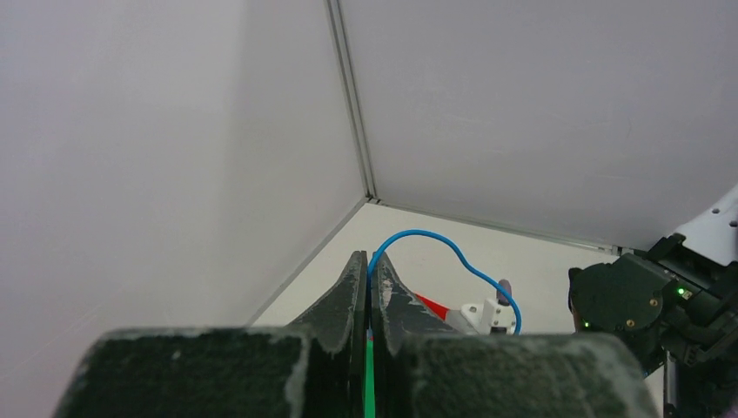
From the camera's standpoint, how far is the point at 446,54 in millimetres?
794

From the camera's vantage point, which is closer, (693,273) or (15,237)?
(693,273)

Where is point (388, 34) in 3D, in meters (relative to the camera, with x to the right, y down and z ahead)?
(0.030, -0.390, 0.832)

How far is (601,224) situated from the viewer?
2.748 ft

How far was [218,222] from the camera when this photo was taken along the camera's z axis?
2.316 feet

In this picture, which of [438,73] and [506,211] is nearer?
[438,73]

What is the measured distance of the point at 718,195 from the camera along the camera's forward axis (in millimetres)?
695

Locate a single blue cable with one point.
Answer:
(437, 235)

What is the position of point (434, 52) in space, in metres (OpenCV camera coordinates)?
(0.128, -0.338, 0.805)

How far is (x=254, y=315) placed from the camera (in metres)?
0.808

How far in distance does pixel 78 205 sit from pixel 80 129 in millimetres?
102

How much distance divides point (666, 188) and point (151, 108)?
930 mm

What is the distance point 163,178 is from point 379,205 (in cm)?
58.5

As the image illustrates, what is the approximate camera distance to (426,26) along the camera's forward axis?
0.781 meters

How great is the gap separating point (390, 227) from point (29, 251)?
69.0 cm

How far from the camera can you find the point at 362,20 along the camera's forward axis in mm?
843

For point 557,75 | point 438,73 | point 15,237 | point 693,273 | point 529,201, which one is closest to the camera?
point 693,273

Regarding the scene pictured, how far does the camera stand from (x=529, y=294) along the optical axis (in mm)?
732
